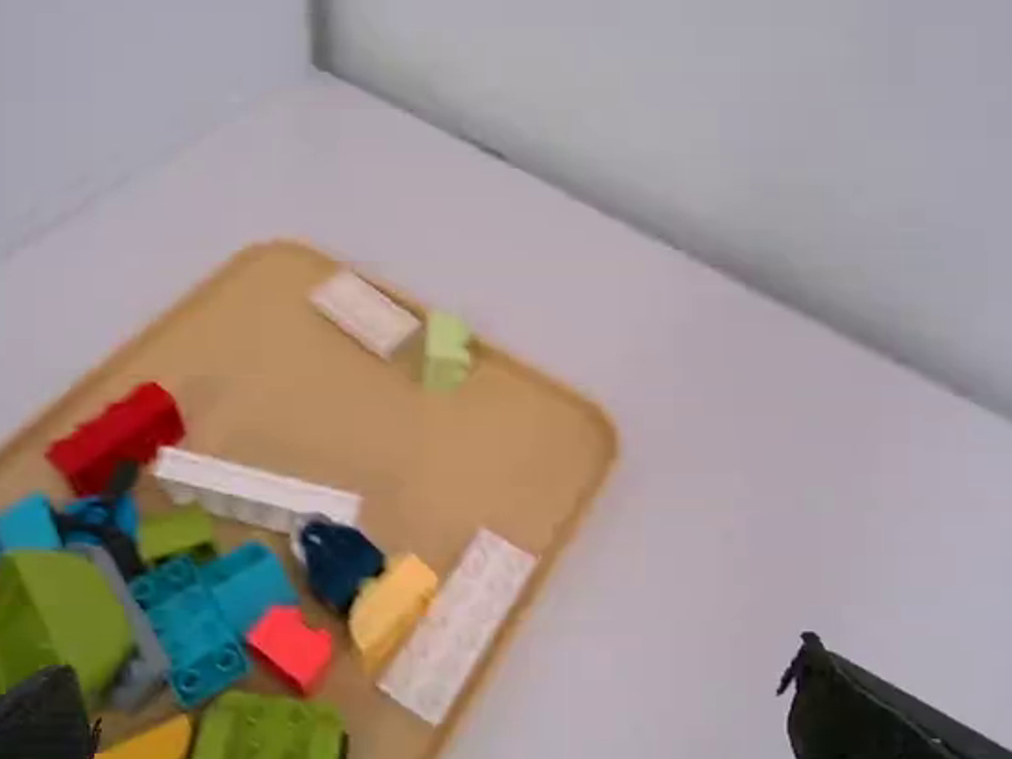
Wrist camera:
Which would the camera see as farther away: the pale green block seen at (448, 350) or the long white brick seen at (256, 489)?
The pale green block.
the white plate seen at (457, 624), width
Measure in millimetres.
33 millimetres.
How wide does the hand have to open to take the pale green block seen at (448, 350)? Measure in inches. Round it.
1 inch.
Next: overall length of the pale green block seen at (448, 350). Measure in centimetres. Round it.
4 centimetres.
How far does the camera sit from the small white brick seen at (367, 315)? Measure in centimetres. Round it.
44 centimetres.
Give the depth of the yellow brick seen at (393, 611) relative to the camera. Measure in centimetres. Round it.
32 centimetres.
